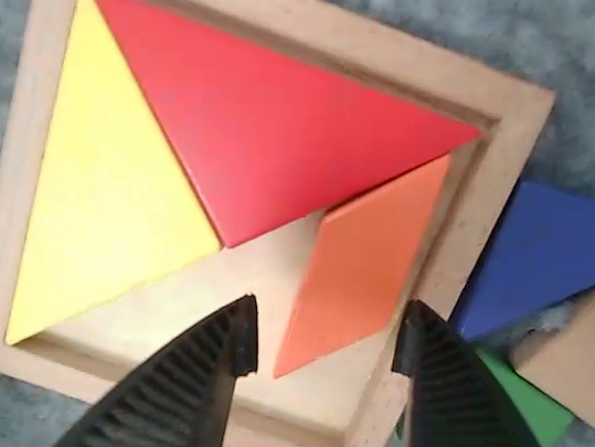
How far away from the viewer does the orange parallelogram at (360, 262) sit? A rough figure will do.
Approximately 0.13 meters.
What depth would a depth sensor at the camera report for the yellow triangle at (102, 191)? A rough figure will do.
It's 0.13 meters away.
Estimate the true distance between the square wooden tray at (503, 107) and the red triangle at (267, 115). A rough figure will do.
Approximately 0.06 meters.
I want to know how far the red triangle at (267, 115) is from the camera. A rough figure will do.
Depth: 0.12 meters.
how much deeper in the frame is point (321, 432) than the square wooden tray at (503, 107)
A rough figure will do.
Estimated 0.03 meters.
Quick one: depth of the tan triangle at (575, 351)? A rough figure will do.
I'd estimate 0.13 meters.
i need the depth for the dark blue triangle at (553, 247)
A rough figure will do.
About 0.13 meters.
